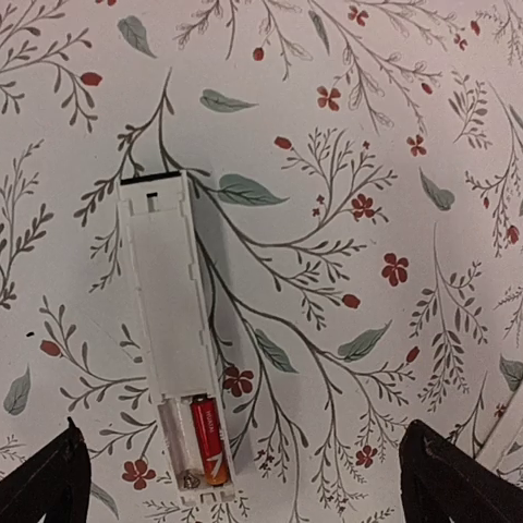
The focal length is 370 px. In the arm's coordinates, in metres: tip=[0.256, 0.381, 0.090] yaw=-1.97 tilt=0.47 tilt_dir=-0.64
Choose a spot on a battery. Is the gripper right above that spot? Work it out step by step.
Battery: pixel (205, 413)
Spot straight below the gripper: (223, 374)
Gap right in the image ≈ -0.010 m
Gap up in the image ≈ -0.011 m
Image right, in the arm's axes = (cos(yaw), sin(yaw)) = (cos(-1.97), sin(-1.97)) = (-0.389, -0.921)
Image up, in the arm's axes = (-sin(yaw), cos(yaw)) = (0.921, -0.389)
Move = gap right × image right + gap up × image up = -0.010 × (-0.389, -0.921) + (-0.011) × (0.921, -0.389) = (-0.006, 0.013) m
New position = tip + move = (0.256, 0.381) + (-0.006, 0.013) = (0.250, 0.394) m
Distance to move = √((-0.006)² + 0.013²) = 0.014 m
Lined up (within 0.02 m)? 0.014 < 0.02, so yes
